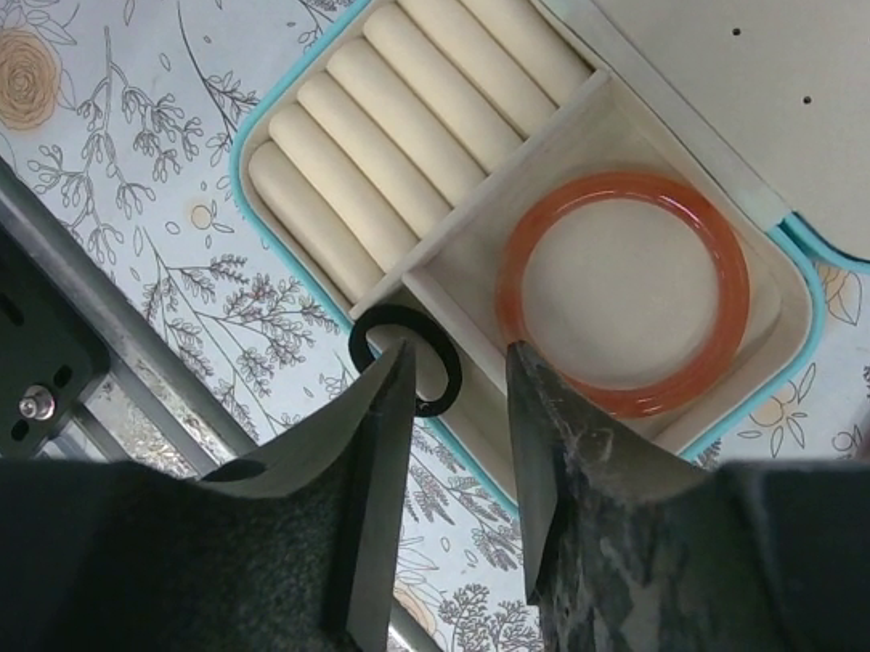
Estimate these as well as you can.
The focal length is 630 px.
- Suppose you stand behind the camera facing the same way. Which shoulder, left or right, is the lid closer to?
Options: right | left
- right
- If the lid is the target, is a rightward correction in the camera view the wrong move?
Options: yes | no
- no
